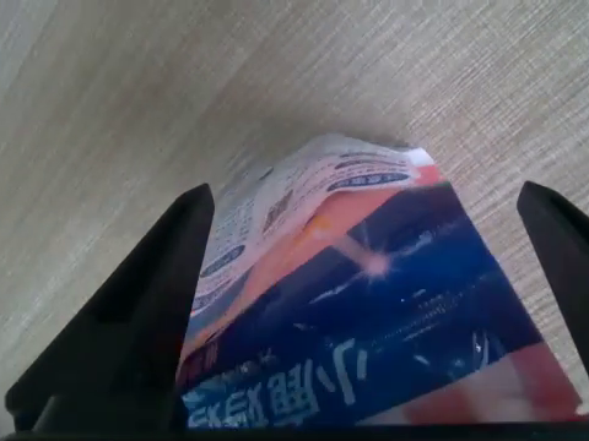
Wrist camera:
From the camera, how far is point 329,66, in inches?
Somewhere near 7.6 inches.
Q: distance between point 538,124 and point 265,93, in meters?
Around 0.130 meters.
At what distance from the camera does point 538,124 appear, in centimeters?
Maybe 16.5 centimeters.
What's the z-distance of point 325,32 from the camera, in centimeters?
Its depth is about 19.0 centimeters.
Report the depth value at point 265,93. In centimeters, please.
Roughly 20.8 centimeters from the viewpoint.
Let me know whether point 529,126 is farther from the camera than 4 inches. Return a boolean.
true
